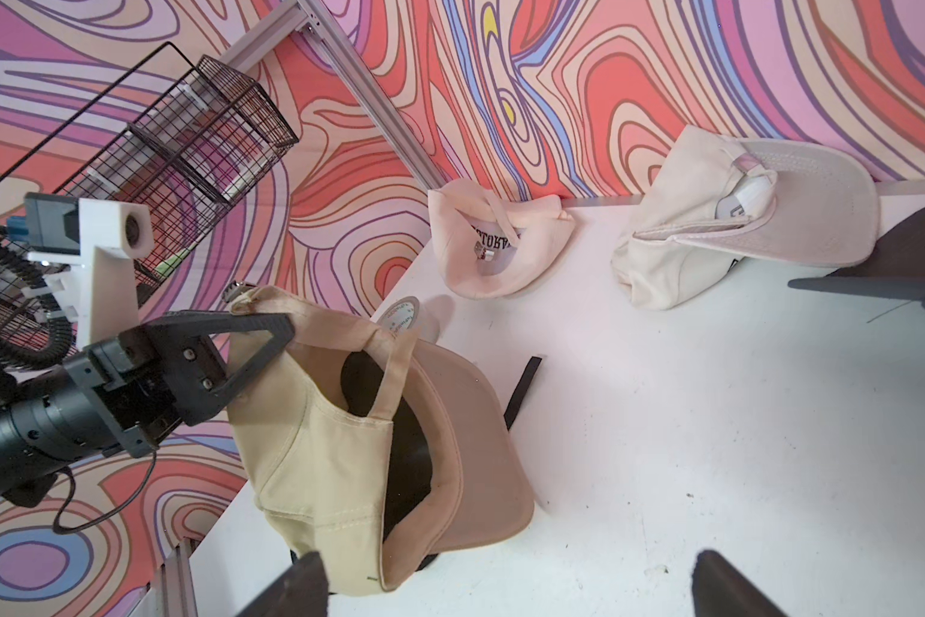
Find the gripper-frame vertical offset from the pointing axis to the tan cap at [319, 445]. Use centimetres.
Down by 8.9 cm.
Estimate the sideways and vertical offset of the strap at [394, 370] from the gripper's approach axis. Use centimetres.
Left by 8.1 cm; down by 4.6 cm.
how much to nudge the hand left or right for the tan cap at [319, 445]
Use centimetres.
Left by 13.2 cm.
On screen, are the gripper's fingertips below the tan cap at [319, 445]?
Yes.
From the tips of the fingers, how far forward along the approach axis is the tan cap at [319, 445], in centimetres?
14.9 cm.
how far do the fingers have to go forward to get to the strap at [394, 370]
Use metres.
0.168 m.
